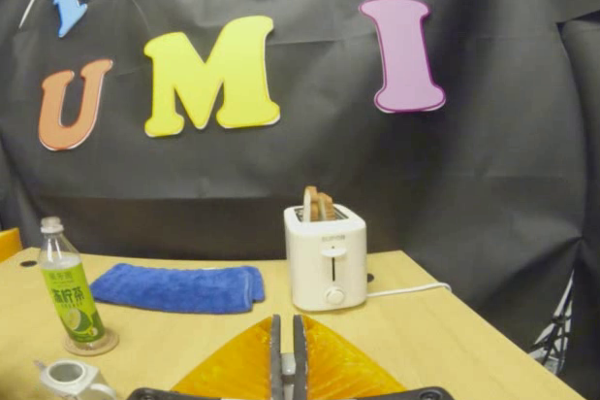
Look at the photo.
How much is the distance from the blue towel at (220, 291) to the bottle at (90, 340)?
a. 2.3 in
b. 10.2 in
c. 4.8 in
b
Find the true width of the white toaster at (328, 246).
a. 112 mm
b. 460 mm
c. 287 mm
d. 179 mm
a
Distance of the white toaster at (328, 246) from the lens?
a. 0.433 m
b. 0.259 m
a
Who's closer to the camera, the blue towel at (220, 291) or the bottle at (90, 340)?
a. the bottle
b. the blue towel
a
